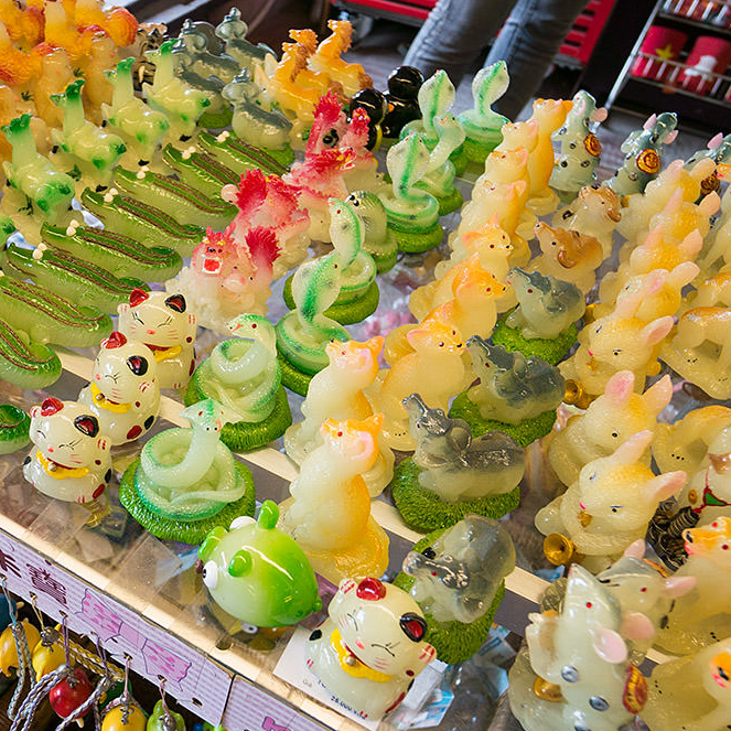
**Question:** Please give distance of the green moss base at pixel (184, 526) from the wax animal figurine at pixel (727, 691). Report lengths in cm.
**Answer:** Looks like 20.2 cm.

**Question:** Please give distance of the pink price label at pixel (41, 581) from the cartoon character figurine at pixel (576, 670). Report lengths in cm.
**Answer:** Looks like 21.1 cm.

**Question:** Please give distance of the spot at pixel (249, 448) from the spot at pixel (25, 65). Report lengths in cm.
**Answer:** Looks like 33.0 cm.

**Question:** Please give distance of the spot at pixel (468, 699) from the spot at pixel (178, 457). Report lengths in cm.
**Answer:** Looks like 14.9 cm.

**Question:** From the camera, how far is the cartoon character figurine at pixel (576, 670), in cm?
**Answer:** Approximately 30.2 cm.

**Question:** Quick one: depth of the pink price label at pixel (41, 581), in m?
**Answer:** Approximately 0.384 m.

